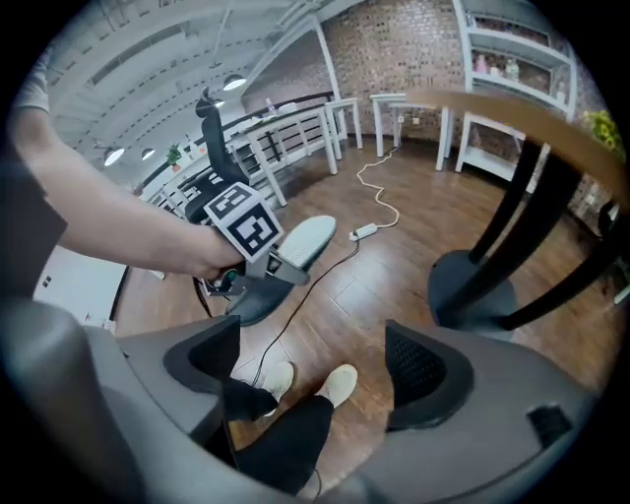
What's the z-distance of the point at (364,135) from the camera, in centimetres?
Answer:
approximately 250.9cm
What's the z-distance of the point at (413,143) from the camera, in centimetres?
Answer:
approximately 193.1cm
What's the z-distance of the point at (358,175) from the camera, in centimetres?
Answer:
approximately 156.8cm
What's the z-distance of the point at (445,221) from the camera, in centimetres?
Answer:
approximately 89.2cm
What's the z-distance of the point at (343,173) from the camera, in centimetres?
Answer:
approximately 168.1cm
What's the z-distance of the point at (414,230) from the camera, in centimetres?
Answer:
approximately 92.8cm
